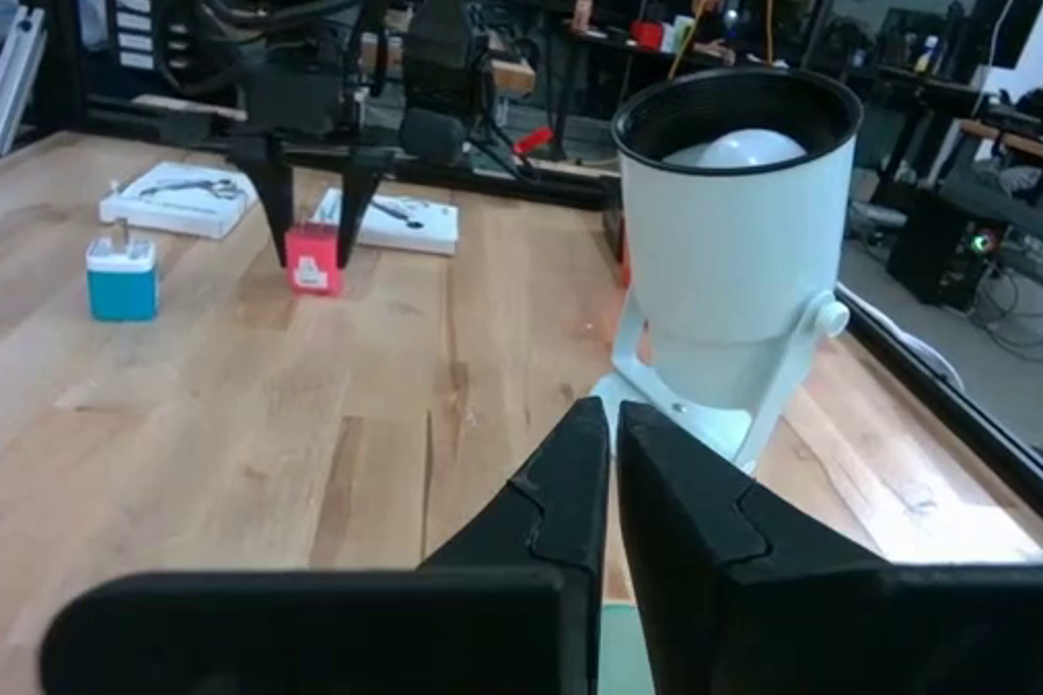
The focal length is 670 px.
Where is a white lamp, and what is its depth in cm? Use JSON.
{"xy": [735, 192], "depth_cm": 26.6}
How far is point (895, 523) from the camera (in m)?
0.364
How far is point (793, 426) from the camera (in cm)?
43.2
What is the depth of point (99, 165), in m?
0.586
